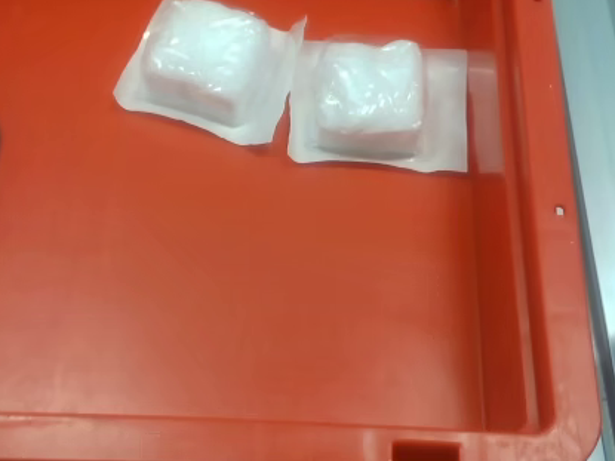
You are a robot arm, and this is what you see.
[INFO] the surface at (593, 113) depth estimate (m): 0.449
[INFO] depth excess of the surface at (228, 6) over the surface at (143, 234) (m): 0.068
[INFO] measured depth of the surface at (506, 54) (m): 0.383
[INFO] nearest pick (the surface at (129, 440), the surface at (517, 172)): surface at (129, 440)
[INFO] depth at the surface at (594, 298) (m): 0.403
